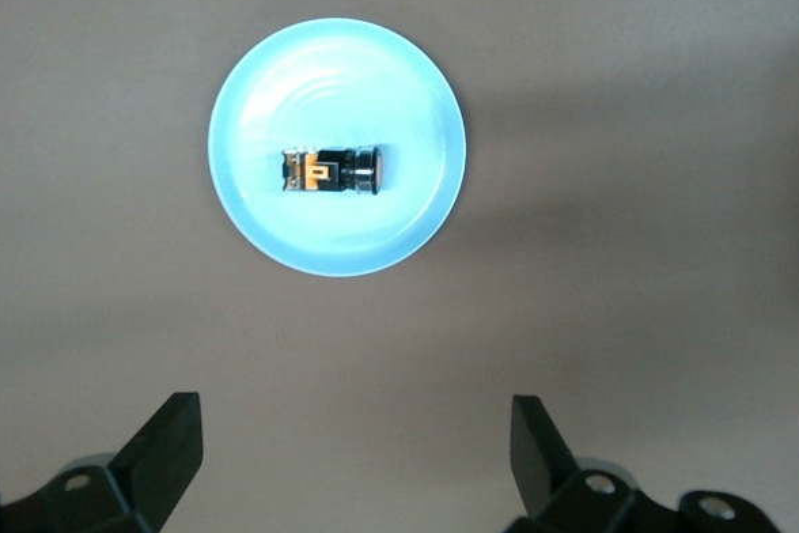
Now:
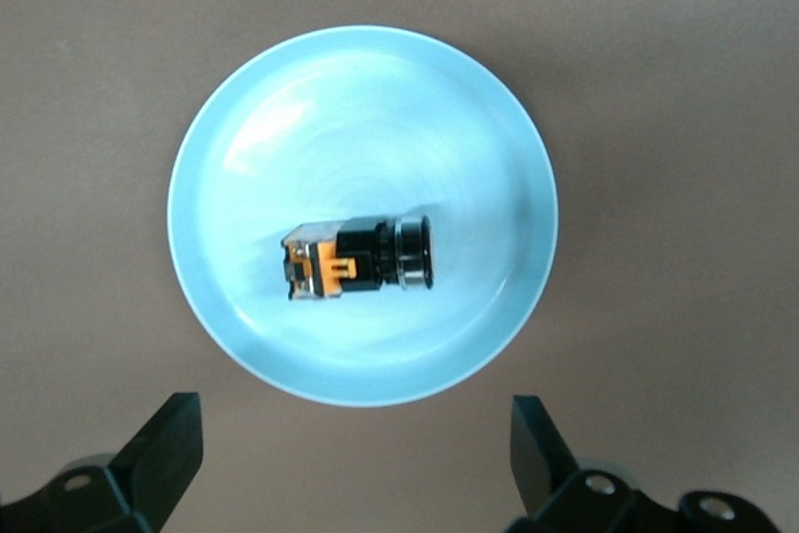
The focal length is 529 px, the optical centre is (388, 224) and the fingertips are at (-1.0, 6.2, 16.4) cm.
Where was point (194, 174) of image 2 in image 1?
[229, 104]
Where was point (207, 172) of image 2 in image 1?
[237, 104]
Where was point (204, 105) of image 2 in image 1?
[243, 58]
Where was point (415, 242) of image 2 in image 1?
[367, 162]
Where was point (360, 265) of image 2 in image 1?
[331, 172]
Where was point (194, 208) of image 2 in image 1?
[226, 128]
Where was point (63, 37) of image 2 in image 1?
[155, 2]
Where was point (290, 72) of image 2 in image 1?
[301, 44]
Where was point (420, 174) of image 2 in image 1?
[379, 122]
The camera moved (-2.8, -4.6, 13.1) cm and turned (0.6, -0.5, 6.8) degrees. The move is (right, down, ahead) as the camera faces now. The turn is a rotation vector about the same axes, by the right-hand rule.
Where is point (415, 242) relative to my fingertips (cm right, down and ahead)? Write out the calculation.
Same point in image 1: (367, 162)
Lens distortion: small
Corrected for the turn = (367, 162) rotated by (-0.6, 0.5, -6.8) degrees = (365, 170)
Shift in y = 170 - 242 = -72 px
Pixels from centre = 170 - 224 = -54 px
Depth = (focal length * move down - pixels from centre * move ahead) / shift = (529 * (-4.6) - (-54) * 13.1) / (-72) = (-2433.4 - (-707.4)) / (-72) = -1726 / (-72) = 24.0 cm
Right of the camera = (x - centre x) * depth / focal length = (415 - 388) * 24.0 / 529 = 1.2 cm
Down from the camera = (y - centre y) * depth / focal length = (242 - 224) * 24.0 / 529 = 0.8 cm
Offset = (right, down, depth) - fingertips = (1.2, 0.8, 24.0) - (-1.0, 6.2, 16.4) = (2.2, -5.4, 7.6) cm
If I closed now, would that point be between the fingertips? no
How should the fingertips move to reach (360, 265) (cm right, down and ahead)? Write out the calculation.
Same point in image 1: (331, 172)
Lens distortion: small
Corrected for the turn = (331, 172) rotated by (-0.6, 0.5, -6.8) degrees = (330, 184)
Shift in y = 184 - 265 = -81 px
Pixels from centre = 184 - 224 = -40 px
Depth = (focal length * move down - pixels from centre * move ahead) / shift = (529 * (-4.6) - (-40) * 13.1) / (-81) = (-2433.4 - (-524)) / (-81) = -1909.4 / (-81) = 23.6 cm
Right of the camera = (x - centre x) * depth / focal length = (360 - 388) * 23.6 / 529 = -1.2 cm
Down from the camera = (y - centre y) * depth / focal length = (265 - 224) * 23.6 / 529 = 1.8 cm
Offset = (right, down, depth) - fingertips = (-1.2, 1.8, 23.6) - (-1.0, 6.2, 16.4) = (-0.2, -4.4, 7.2) cm
If I closed now, would that point be between the fingertips? no
